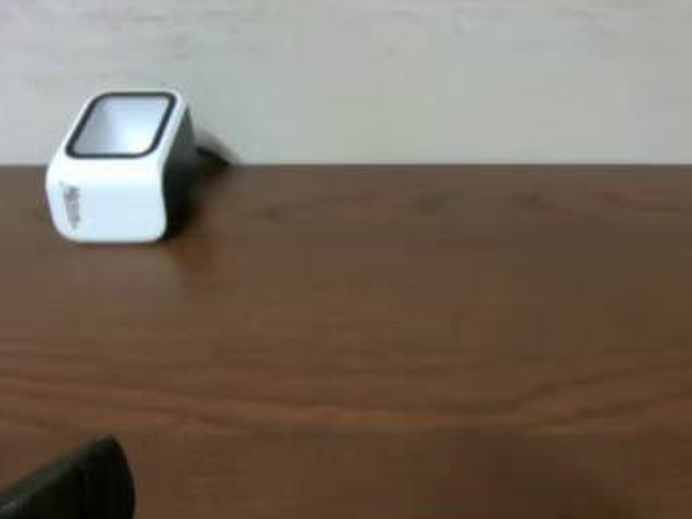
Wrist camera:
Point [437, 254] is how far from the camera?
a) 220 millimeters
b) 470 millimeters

b) 470 millimeters

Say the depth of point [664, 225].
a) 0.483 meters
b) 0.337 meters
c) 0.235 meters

a) 0.483 meters

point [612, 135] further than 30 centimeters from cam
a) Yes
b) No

a) Yes

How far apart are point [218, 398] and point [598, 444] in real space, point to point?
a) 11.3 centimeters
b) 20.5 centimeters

b) 20.5 centimeters

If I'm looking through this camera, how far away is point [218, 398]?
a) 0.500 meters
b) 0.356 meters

b) 0.356 meters

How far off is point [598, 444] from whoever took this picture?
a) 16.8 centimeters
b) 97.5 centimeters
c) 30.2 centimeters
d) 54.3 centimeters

c) 30.2 centimeters

